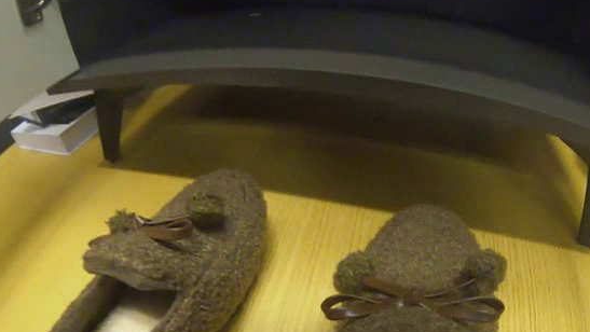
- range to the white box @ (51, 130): 357 mm
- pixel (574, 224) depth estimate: 229 mm
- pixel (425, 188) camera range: 268 mm
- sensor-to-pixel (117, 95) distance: 293 mm
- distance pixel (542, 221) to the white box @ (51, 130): 539 mm
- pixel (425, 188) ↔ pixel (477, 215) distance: 50 mm
